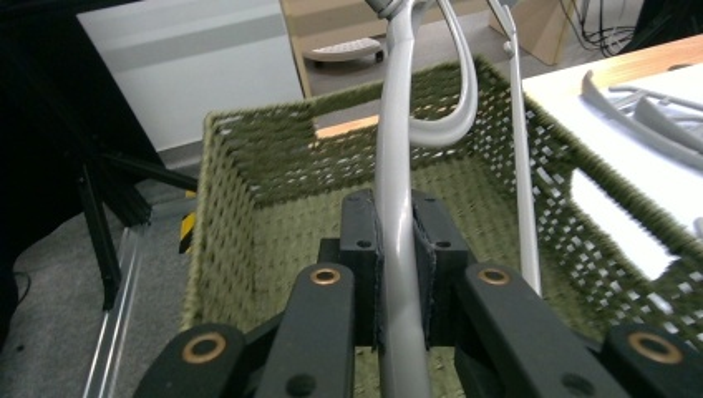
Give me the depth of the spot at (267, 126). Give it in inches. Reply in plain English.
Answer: The distance from the camera to the spot at (267, 126) is 13.1 inches.
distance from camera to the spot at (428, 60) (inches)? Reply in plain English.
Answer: Relative to the camera, the spot at (428, 60) sits at a depth of 72.0 inches.
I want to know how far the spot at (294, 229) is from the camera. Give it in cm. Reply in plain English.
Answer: The distance between the lens and the spot at (294, 229) is 35.8 centimetres.
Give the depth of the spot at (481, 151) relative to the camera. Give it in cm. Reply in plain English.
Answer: The spot at (481, 151) appears at a camera distance of 38.4 centimetres.
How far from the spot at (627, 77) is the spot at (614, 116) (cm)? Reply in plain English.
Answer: distance from the spot at (614, 116) to the spot at (627, 77) is roughly 13.1 centimetres
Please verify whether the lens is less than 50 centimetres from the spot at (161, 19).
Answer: Nope
